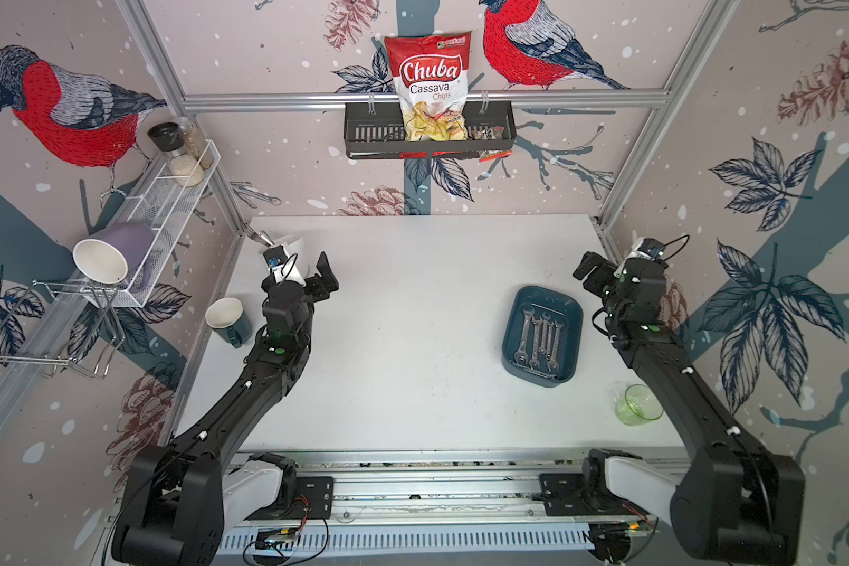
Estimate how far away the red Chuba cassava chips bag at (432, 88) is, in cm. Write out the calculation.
Physical span ≈ 16.0 cm
Opposite edges: (396, 91), (468, 84)
Span in pixels = sqrt((468 - 396)^2 + (91 - 84)^2) = 72 px
Focal length ≈ 380 px
Depth = focal length * physical span / span in pixels = 380 * 16.0 / 72 = 84.4 cm
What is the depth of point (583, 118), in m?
1.035
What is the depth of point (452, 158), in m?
1.140
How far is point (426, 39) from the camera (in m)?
0.806
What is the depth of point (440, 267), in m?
1.126
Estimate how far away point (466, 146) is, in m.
0.907
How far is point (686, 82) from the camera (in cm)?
89.7
